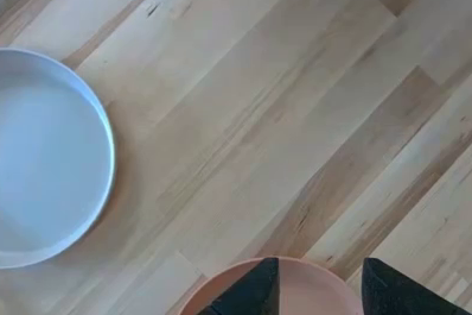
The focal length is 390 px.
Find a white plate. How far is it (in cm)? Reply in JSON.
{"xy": [12, 144], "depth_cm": 34.0}
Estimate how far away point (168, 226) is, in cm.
34.6
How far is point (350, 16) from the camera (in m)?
0.36
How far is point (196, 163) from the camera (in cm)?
34.8
